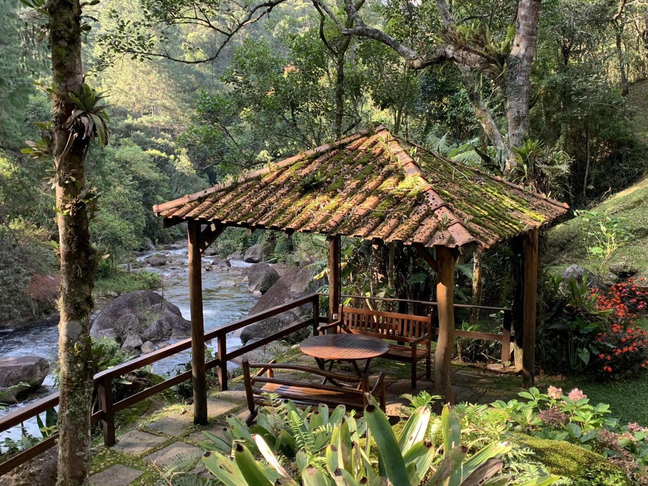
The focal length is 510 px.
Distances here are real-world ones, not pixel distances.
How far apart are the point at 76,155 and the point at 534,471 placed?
2.51m

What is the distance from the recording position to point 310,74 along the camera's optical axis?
12254 millimetres

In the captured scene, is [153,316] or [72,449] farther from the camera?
[153,316]

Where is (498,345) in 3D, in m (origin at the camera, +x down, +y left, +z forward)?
(1.50, -2.56, 7.29)

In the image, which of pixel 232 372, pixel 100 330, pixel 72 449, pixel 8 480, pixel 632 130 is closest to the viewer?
pixel 72 449

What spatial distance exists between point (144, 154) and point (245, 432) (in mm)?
25640

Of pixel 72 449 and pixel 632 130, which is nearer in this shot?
pixel 72 449

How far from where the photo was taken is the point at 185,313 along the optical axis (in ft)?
53.9

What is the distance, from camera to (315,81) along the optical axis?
1237 cm

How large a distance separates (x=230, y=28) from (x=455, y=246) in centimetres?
908

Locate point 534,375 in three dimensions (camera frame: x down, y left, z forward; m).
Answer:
(1.74, -2.76, 6.47)

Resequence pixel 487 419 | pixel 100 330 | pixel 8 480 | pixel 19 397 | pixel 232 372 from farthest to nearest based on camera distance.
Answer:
1. pixel 100 330
2. pixel 19 397
3. pixel 232 372
4. pixel 8 480
5. pixel 487 419

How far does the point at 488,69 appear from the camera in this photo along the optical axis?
293 inches

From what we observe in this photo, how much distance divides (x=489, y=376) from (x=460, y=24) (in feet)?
19.8

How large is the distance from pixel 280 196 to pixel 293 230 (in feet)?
1.89

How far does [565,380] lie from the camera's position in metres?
6.72

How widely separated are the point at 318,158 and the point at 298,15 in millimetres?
37742

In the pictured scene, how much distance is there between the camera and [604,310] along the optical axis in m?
7.04

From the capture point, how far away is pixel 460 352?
7.20 metres

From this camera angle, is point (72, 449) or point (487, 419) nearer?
point (72, 449)

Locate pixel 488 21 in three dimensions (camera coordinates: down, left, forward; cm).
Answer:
(-510, -381, 1181)

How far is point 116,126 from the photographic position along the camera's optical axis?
29.9 meters

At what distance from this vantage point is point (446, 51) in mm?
7422
